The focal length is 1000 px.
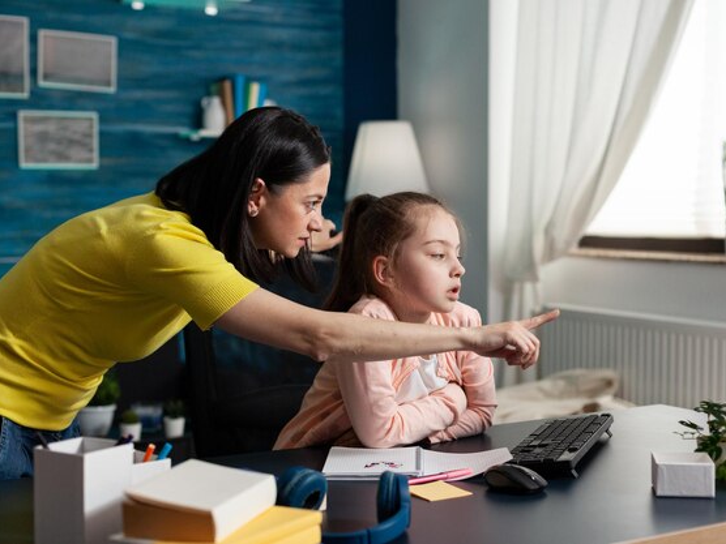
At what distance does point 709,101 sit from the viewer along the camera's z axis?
343 cm

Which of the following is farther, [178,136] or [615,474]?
[178,136]

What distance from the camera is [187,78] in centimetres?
450

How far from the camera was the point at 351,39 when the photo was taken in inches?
192

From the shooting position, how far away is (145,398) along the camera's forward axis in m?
3.86

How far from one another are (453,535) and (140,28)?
12.0ft

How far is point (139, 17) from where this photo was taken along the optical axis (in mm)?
4392

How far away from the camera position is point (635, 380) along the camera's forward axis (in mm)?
3596

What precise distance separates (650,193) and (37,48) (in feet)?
8.46

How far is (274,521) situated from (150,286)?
0.52 meters

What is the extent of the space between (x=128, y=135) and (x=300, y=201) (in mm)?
2975

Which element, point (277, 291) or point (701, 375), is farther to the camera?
point (701, 375)

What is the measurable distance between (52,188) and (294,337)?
3160mm

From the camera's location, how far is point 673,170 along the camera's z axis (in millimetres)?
3651

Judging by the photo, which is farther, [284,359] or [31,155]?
[31,155]

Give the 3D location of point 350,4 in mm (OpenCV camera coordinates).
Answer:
(-60, -1301, 4856)

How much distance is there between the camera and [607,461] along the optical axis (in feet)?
5.19

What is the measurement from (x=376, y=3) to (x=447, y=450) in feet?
11.9

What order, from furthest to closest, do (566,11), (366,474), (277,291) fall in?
(566,11) → (277,291) → (366,474)

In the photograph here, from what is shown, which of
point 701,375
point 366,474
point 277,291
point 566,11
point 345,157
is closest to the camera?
point 366,474

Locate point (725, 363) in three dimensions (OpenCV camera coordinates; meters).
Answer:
(1.15, 0.29, 3.16)

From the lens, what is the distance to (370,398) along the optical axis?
164cm

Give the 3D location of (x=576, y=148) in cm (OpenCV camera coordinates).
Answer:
(81, -47, 377)
